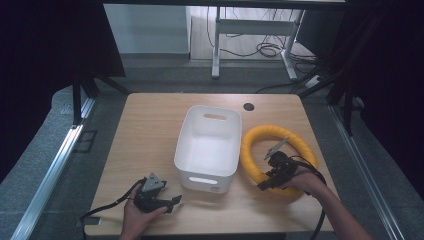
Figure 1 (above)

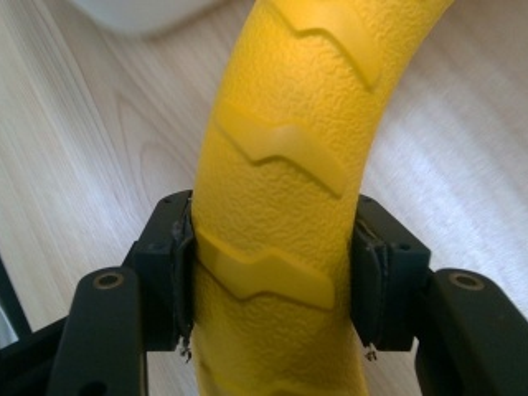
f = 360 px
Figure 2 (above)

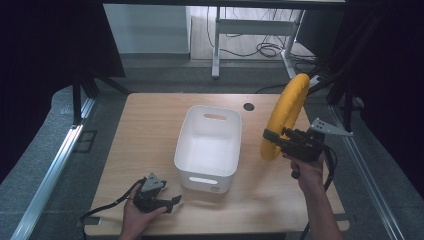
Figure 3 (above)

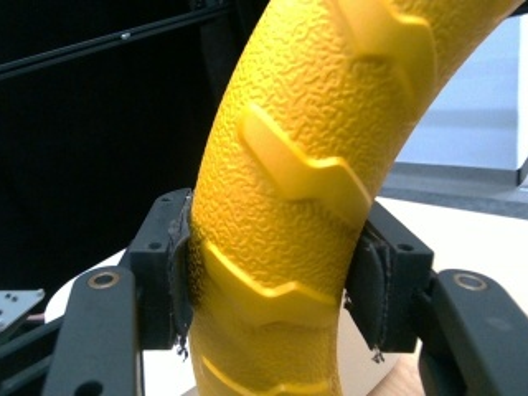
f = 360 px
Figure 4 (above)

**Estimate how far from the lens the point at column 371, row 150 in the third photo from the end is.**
5.7 inches

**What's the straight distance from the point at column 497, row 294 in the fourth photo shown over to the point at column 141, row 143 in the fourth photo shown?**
56.2 inches

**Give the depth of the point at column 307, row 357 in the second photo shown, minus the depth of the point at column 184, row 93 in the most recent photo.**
-54.8 inches

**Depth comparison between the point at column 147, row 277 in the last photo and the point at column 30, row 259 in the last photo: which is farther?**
the point at column 30, row 259 in the last photo

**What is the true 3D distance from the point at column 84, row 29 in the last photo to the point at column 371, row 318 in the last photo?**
53.9 inches

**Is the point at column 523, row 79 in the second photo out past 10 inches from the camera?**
nope

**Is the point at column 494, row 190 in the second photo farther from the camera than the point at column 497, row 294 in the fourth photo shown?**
yep

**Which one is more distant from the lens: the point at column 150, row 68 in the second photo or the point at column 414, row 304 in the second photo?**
the point at column 150, row 68 in the second photo

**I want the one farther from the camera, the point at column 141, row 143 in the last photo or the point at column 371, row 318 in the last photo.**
the point at column 141, row 143 in the last photo

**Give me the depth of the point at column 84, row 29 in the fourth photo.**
45.1 inches

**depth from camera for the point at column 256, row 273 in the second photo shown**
2.7 inches

